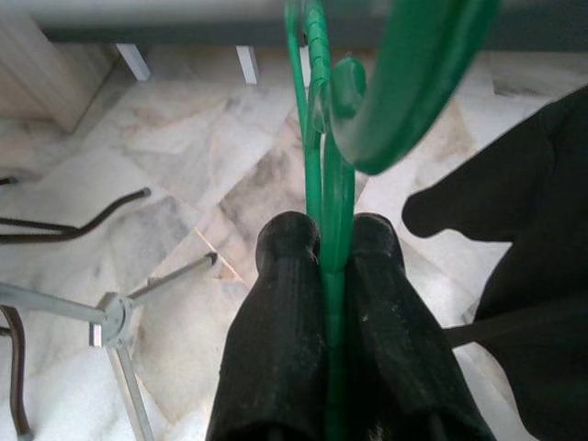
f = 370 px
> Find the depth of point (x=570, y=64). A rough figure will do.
39 in
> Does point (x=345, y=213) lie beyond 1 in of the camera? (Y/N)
Y
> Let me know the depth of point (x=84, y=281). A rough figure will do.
34 in
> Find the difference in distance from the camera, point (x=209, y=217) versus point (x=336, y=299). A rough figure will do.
33 in
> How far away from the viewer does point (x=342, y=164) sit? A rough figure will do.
3 in
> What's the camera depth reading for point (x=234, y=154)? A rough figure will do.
40 in
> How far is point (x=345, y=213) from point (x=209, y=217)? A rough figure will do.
35 in
